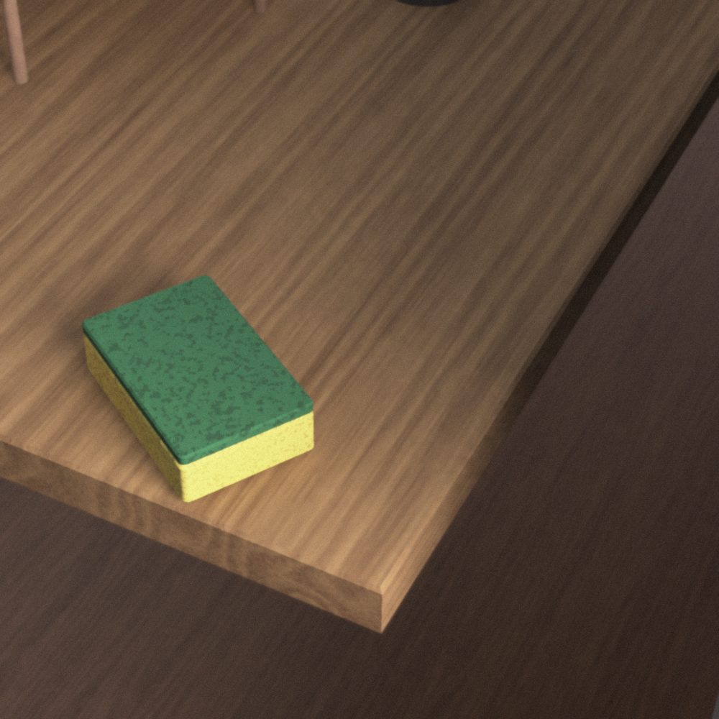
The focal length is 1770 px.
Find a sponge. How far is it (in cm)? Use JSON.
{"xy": [198, 387], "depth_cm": 77.4}
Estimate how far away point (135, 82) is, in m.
0.993
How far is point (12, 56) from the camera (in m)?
0.979
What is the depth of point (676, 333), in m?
2.046
